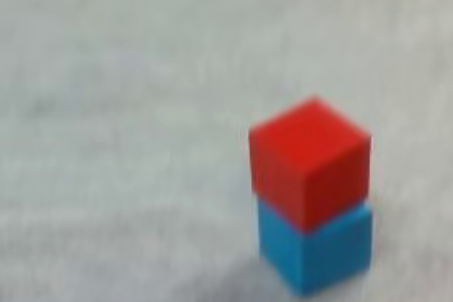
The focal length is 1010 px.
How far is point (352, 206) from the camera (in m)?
0.46
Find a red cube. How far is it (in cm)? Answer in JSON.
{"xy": [307, 161], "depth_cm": 43.4}
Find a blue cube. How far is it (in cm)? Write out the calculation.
Pixel: (317, 249)
Endpoints: (261, 248), (370, 251)
Size in the image = √((370 − 261)² + (251 − 248)²) = 109 px
Physical size ≈ 5.2 cm
Distance from the camera = focal length × physical size / size in the image = 1010 × 5.2 / 109 = 48.2 cm
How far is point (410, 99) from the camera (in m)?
0.58
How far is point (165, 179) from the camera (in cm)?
54.3
